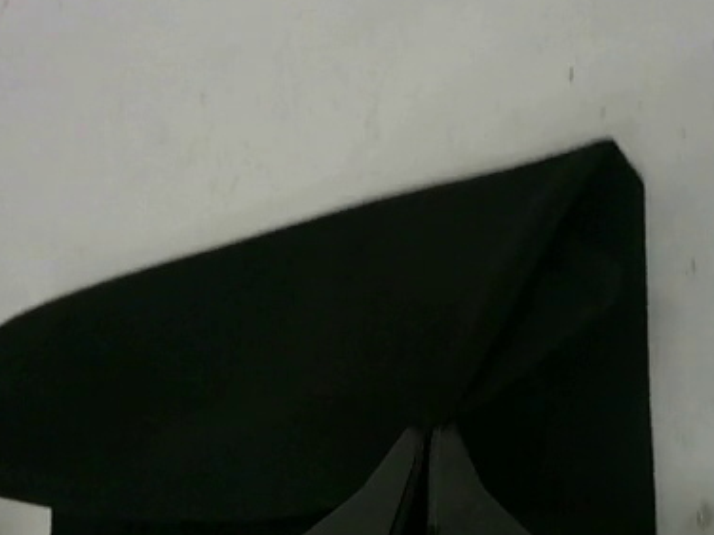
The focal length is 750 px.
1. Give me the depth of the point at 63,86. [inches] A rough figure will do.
22 in.
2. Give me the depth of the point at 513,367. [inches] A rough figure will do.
10 in.
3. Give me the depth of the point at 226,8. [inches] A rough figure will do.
17 in.
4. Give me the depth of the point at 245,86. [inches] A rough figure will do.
16 in.
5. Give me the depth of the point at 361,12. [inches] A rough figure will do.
14 in.
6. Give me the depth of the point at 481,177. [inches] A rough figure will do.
11 in.
